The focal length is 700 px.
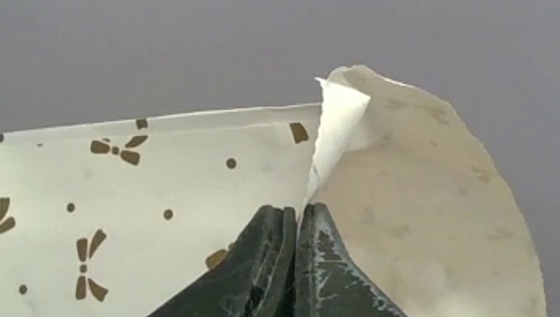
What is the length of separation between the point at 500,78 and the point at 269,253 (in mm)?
665

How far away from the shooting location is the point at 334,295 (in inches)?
3.78

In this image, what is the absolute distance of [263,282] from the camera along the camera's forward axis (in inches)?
4.09

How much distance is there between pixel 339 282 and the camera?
0.330ft

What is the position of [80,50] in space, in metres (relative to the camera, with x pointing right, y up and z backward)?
(-0.197, 0.108, -0.701)

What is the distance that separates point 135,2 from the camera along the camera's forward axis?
68.1 cm

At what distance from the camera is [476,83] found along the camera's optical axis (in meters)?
0.731

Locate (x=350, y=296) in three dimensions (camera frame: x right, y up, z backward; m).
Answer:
(0.010, -0.018, -0.095)

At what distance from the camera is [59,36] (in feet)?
2.280

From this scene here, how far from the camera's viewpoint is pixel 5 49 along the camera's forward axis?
2.297 feet

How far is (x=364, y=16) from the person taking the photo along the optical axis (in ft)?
2.252

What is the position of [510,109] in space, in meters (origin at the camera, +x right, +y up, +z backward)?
(0.254, 0.054, -0.749)

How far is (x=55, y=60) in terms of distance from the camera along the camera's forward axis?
0.705 meters
